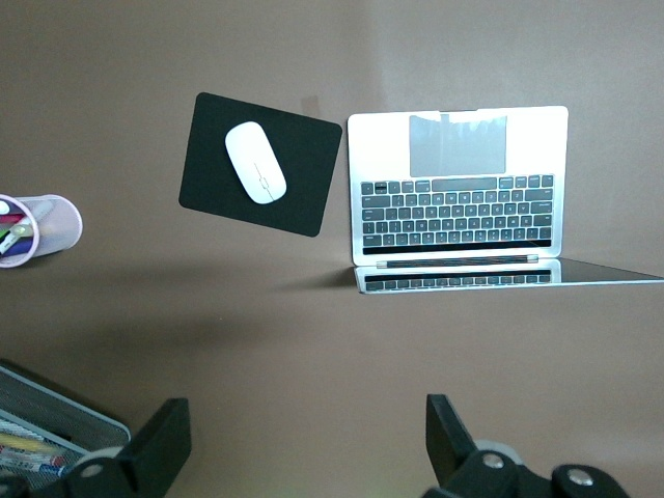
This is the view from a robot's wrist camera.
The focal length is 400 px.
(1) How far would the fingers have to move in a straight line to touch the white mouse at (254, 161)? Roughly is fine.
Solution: approx 434 mm
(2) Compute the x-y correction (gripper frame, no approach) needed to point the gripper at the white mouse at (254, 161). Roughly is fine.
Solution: left 99 mm and up 153 mm
